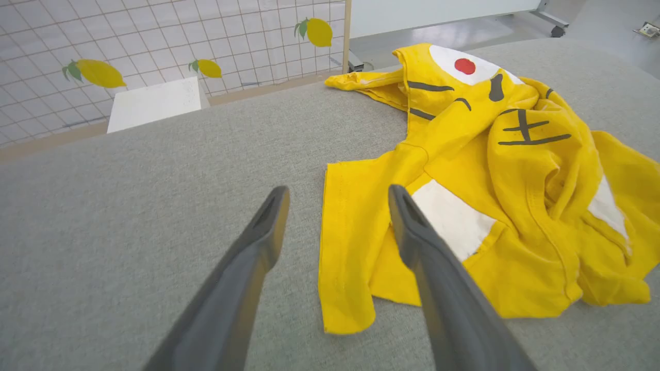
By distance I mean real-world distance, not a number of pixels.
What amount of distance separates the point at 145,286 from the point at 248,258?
0.14 meters

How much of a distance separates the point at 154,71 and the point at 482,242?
804mm

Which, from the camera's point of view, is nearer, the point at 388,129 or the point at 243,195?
the point at 243,195

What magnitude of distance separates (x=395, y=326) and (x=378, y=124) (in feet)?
0.60

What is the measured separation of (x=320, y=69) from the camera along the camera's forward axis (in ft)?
2.71

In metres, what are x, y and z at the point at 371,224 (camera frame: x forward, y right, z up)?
(0.173, 0.029, -0.033)

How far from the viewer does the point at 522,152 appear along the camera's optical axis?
19.4 centimetres

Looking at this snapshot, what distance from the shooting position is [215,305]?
0.06 metres

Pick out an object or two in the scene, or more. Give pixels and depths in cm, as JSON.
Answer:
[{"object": "white box", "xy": [155, 103], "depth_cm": 63.2}]

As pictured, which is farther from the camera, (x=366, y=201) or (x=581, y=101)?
(x=581, y=101)

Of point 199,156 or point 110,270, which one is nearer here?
point 110,270

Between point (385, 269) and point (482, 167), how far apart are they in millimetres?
131

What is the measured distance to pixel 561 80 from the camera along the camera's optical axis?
0.32 metres

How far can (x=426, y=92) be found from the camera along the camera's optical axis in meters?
0.25

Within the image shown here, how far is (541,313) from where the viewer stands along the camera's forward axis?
14.6cm

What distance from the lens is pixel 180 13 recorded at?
22.69 inches

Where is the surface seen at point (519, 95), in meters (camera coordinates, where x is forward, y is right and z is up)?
(0.256, 0.198, 0.085)

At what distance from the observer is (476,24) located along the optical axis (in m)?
1.21
